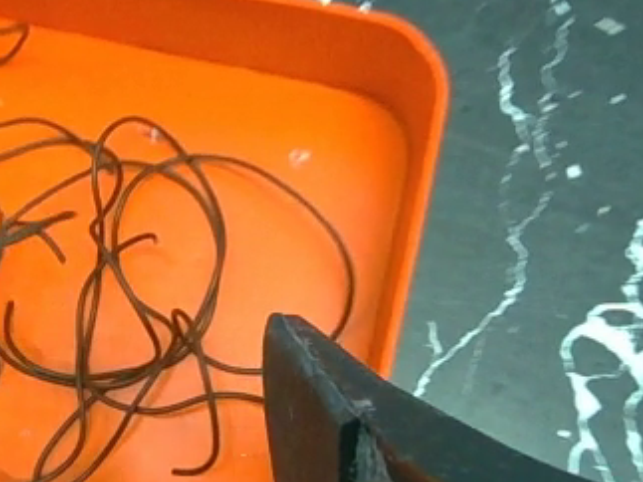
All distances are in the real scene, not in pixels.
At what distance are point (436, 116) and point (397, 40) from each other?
26 mm

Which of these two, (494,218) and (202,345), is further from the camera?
(494,218)

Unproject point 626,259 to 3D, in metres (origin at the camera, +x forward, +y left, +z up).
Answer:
(0.297, -0.093, -0.006)

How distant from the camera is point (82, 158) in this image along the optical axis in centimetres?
28.3

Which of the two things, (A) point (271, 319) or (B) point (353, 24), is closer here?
(A) point (271, 319)

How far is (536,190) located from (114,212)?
137 millimetres

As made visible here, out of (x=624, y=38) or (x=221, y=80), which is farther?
(x=624, y=38)

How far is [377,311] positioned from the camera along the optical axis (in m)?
0.274

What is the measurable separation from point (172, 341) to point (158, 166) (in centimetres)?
5.8

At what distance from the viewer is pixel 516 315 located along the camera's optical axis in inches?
11.38

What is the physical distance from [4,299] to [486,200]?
0.527 feet

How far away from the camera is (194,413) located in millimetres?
267

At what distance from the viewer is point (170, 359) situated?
0.268 m

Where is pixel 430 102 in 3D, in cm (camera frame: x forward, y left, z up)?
(25.0, -2.9, 3.8)

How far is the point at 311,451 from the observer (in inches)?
4.40

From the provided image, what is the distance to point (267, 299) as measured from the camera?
278mm

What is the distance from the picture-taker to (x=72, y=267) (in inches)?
10.78

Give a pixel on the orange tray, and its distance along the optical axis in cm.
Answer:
(371,64), 27.1 cm
